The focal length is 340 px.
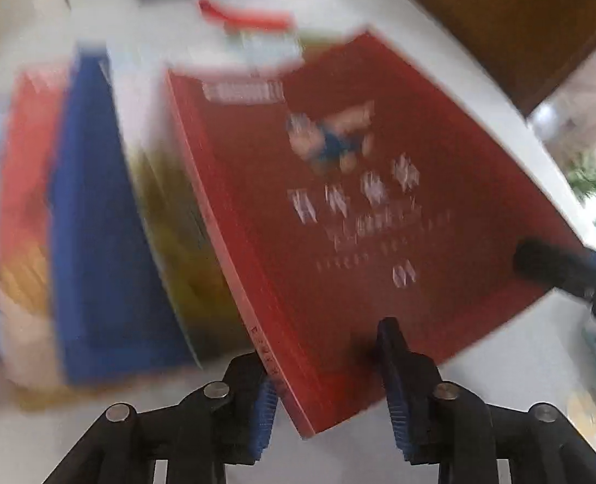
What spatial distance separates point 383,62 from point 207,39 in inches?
7.12

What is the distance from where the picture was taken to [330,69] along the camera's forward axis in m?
0.18

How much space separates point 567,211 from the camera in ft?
0.89

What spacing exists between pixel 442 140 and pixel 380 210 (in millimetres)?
53

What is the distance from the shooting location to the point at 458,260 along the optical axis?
0.13 meters

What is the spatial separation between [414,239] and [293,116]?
0.09 meters

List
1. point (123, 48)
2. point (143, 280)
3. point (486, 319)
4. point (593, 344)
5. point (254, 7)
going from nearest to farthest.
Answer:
1. point (486, 319)
2. point (143, 280)
3. point (593, 344)
4. point (123, 48)
5. point (254, 7)

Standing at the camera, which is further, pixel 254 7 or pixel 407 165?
pixel 254 7

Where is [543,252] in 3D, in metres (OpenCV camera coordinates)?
(0.113, 0.005, 0.125)

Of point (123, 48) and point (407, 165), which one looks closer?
point (407, 165)

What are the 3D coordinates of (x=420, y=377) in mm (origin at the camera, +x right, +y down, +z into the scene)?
(31, 35, 76)

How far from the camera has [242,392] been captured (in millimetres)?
77

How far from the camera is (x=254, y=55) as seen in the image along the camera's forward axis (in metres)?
0.26

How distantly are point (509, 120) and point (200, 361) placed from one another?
38.1cm

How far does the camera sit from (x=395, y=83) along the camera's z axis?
17.8 centimetres

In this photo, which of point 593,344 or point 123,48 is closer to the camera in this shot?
point 593,344

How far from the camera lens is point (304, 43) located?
28.1 centimetres

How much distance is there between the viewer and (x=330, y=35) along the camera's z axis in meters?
0.30

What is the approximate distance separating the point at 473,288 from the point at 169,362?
5.43 inches

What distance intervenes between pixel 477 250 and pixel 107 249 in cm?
17.1

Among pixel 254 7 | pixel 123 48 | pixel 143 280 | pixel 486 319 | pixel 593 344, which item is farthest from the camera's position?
pixel 254 7

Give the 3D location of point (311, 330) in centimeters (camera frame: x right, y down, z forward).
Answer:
(0.5, 3.3, 12.1)

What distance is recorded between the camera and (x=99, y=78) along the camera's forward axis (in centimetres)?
17.2
